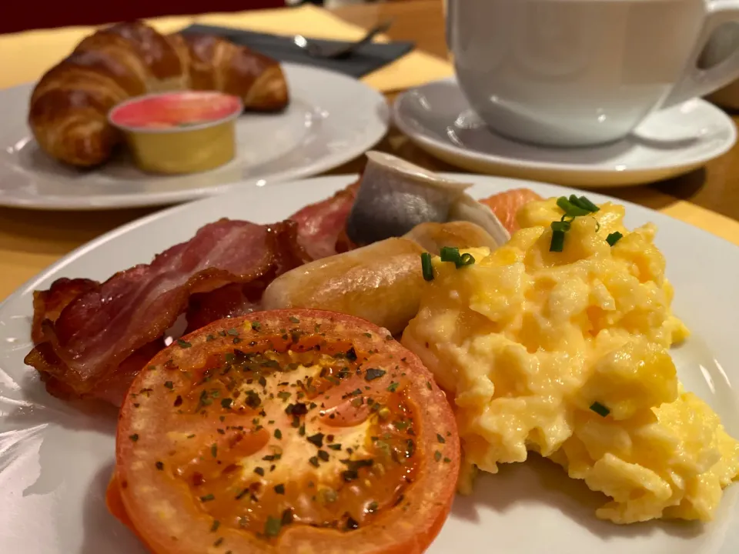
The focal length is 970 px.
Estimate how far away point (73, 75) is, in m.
0.435
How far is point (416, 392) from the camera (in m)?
0.261
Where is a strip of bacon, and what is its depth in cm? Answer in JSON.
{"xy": [148, 305], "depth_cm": 29.4}
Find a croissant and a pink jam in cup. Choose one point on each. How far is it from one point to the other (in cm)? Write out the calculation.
Croissant: pixel (137, 75), depth ≈ 46.0 cm
Pink jam in cup: pixel (174, 109), depth ≈ 43.7 cm
Gap across the image ≈ 3.0 cm
Depth gap = 46.0 − 43.7 = 2.3 cm
Straight-line distance = √(gap across the image² + depth gap²) = √(3.0² + 2.3²) = 3.8 cm
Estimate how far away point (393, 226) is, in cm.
32.4
